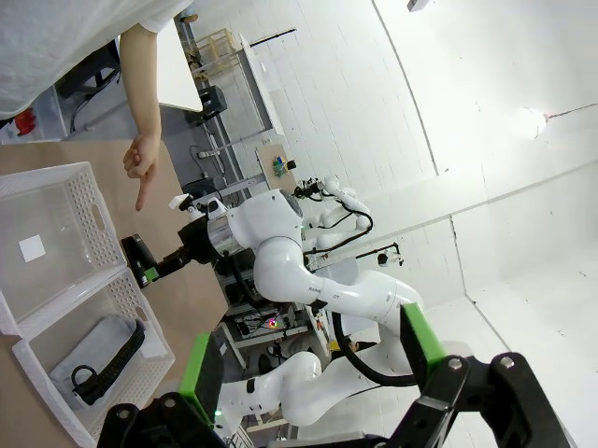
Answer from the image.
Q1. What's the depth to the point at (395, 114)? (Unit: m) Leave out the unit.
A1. 3.86

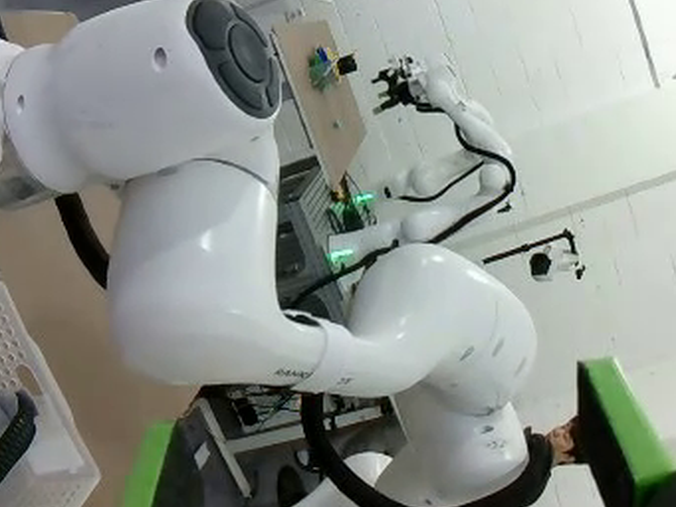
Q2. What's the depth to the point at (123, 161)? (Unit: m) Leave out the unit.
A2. 0.37

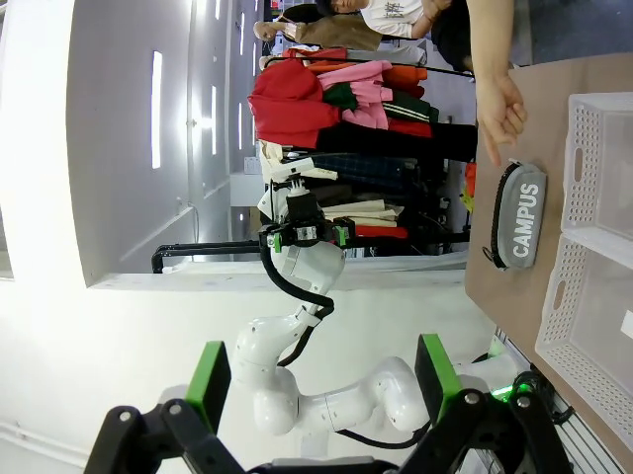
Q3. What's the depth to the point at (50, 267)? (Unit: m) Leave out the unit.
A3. 1.74

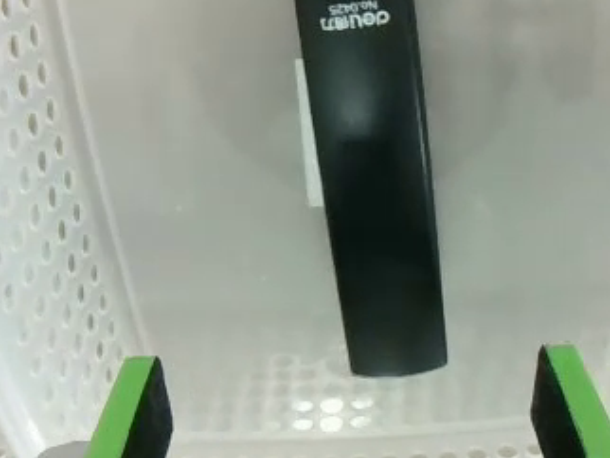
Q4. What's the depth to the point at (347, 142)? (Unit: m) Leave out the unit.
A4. 0.17

